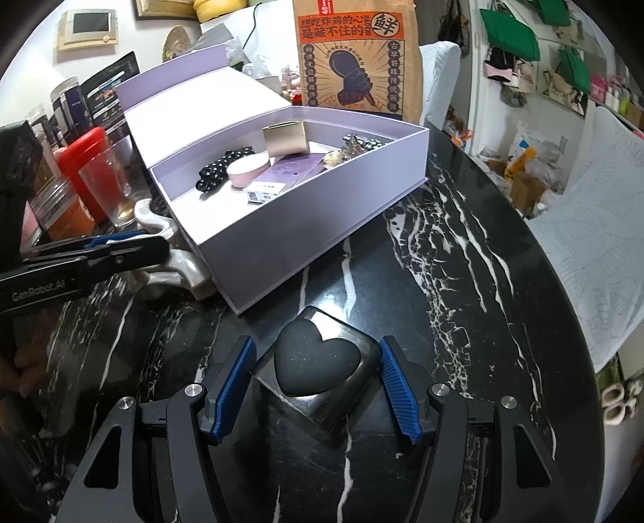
more remote of the point at (231,388) and the point at (220,282): The point at (220,282)
closer to camera (the point at (290,217) vs the point at (347,123)): The point at (290,217)
sensor-to-point at (453,379) distance: 4.2 inches
distance between the point at (231,388) and the point at (353,361): 1.8 inches
viewer distance to the point at (353,361): 3.5 inches
measured depth of the point at (383,321): 5.3 inches
direct distance the point at (290,217)–the point at (220,282): 2.1 inches
